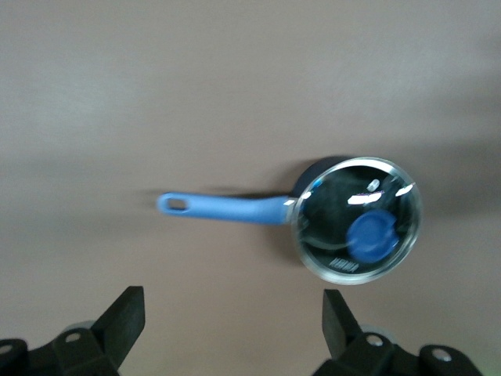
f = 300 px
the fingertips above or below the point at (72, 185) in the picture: below
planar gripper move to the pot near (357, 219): 13 centimeters to the right / 1 centimeter up
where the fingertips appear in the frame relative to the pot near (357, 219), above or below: below
